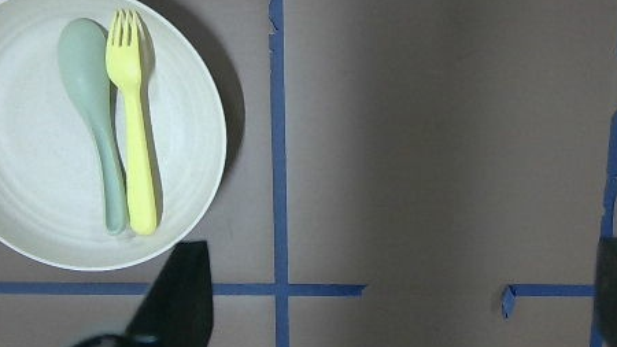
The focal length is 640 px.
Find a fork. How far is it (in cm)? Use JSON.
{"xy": [122, 41], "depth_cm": 42.4}
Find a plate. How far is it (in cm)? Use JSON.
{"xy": [13, 140], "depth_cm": 45.4}
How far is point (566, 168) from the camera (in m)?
0.460
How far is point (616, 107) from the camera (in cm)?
44.9
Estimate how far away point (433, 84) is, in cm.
44.7
